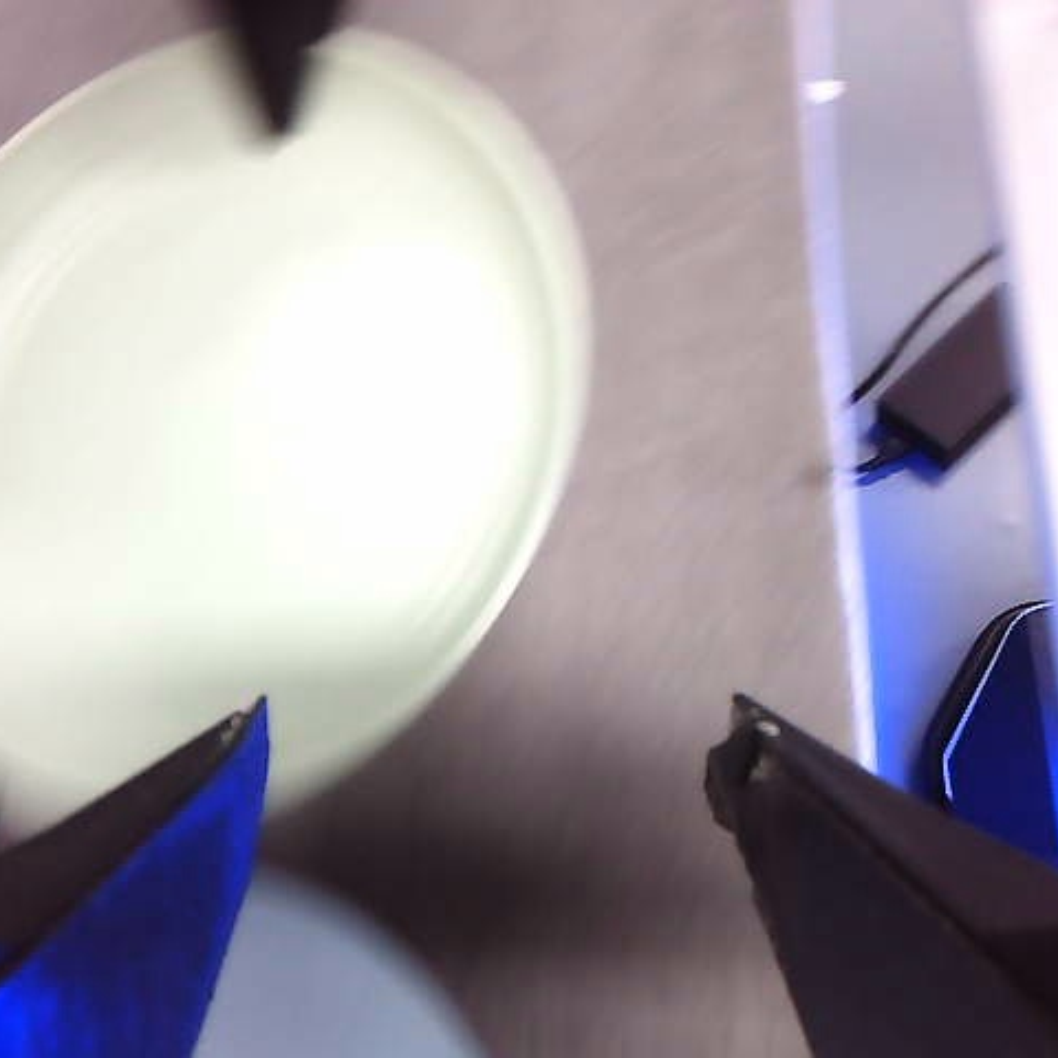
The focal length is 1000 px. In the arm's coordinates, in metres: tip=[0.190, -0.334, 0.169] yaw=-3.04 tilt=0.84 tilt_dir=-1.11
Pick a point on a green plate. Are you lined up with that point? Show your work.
Green plate: at (195, 441)
Where the gripper would land if it went straight down: (719, 852)
Offset right in the picture ≈ -0.108 m
Offset up in the picture ≈ 0.097 m
Picture right, in the arm's axes = (cos(yaw), sin(yaw)) = (cos(-3.04), sin(-3.04)) = (-0.995, -0.101)
Picture up, in the arm's axes = (-sin(yaw), cos(yaw)) = (0.101, -0.995)
Move = offset right × picture right + offset up × picture up = -0.108 × (-0.995, -0.101) + 0.097 × (0.101, -0.995) = (0.117, -0.086) m
Goal = tip + move = (0.190, -0.334) + (0.117, -0.086) = (0.307, -0.420) m
Distance to move = √(0.117² + (-0.086)²) = 0.145 m
Lined up (within 0.02 m)? 0.145 ≥ 0.02, so no
